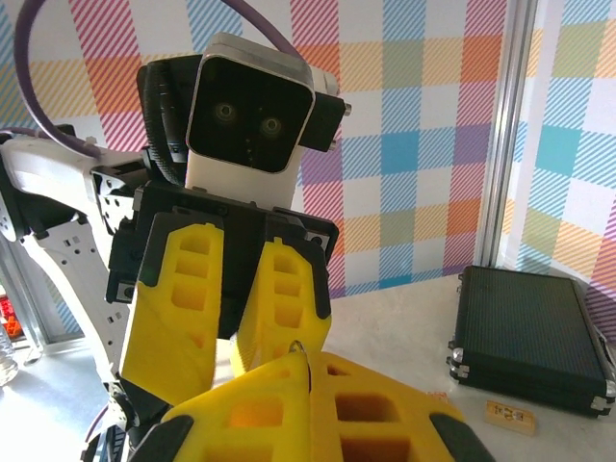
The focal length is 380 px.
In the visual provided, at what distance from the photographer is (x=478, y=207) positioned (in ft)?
3.003

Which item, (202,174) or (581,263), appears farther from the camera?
(581,263)

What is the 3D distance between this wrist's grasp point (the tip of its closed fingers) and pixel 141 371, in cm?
5.1

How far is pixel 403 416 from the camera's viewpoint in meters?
0.063

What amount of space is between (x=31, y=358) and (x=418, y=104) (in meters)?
0.907

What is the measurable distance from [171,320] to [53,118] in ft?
2.235

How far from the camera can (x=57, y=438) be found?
0.553 metres

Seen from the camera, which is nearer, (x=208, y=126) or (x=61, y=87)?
(x=208, y=126)

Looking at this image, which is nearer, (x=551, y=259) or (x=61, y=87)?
(x=61, y=87)

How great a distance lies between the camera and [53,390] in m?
0.638

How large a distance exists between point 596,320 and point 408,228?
395 millimetres

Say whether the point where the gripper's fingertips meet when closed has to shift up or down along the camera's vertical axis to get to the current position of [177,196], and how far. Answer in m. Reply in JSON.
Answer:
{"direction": "up", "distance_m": 0.050}

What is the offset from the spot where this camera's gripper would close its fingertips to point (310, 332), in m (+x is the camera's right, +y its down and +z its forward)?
(0.001, -0.001, 0.036)

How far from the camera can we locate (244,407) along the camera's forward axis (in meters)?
0.072

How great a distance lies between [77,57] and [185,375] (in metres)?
0.685

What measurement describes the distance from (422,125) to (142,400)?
702 millimetres

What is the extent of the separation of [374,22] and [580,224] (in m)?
0.540

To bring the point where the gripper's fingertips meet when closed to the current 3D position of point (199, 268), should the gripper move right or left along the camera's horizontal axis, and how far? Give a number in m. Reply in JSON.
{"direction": "left", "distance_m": 0.038}

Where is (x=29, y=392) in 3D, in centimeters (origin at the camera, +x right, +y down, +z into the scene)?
(-46.6, 27.2, 63.7)

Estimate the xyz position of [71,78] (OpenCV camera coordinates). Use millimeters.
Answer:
(-382, -254, 617)

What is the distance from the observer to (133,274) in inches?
6.48

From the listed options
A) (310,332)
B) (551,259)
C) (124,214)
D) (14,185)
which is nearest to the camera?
(310,332)

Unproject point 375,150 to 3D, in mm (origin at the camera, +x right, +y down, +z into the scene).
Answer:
(151, -170, 787)

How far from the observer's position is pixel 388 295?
2.748ft

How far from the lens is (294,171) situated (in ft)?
0.581

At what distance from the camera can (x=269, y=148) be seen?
0.162 meters

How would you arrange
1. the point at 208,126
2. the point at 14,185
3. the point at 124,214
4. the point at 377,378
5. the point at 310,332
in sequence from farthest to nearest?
the point at 14,185, the point at 124,214, the point at 208,126, the point at 310,332, the point at 377,378
